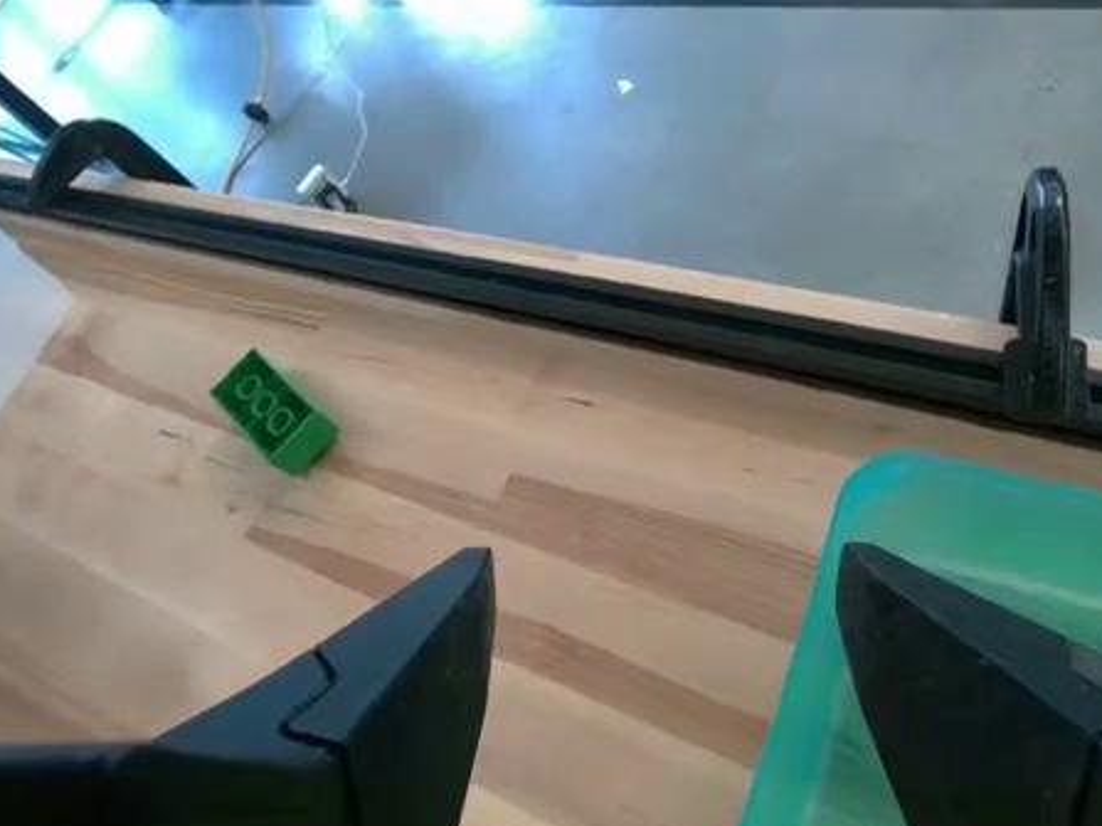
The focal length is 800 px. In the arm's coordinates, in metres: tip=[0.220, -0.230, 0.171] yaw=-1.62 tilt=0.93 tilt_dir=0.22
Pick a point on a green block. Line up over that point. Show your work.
Green block: at (272, 408)
Spot straight below the gripper: (823, 765)
Gap right in the image ≈ -0.230 m
Gap up in the image ≈ 0.165 m
Image right, in the arm's axes = (cos(yaw), sin(yaw)) = (cos(-1.62), sin(-1.62)) = (-0.049, -0.999)
Image up, in the arm's axes = (-sin(yaw), cos(yaw)) = (0.999, -0.049)
Move = gap right × image right + gap up × image up = -0.230 × (-0.049, -0.999) + 0.165 × (0.999, -0.049) = (0.176, 0.222) m
New position = tip + move = (0.220, -0.230) + (0.176, 0.222) = (0.396, -0.008) m
Length of the move = √(0.176² + 0.222²) = 0.283 m
Lined up to begin with (within 0.02 m)? 0.283 ≥ 0.02, so no
